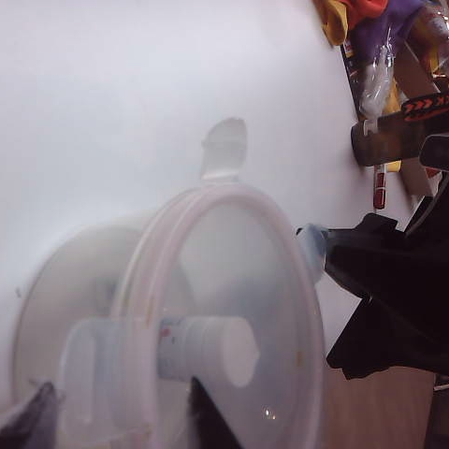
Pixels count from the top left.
How far does the bottle near (208, 349) sit from the gripper fingertips? A rough figure will do. Tell me briefly. Roughly 4 inches.
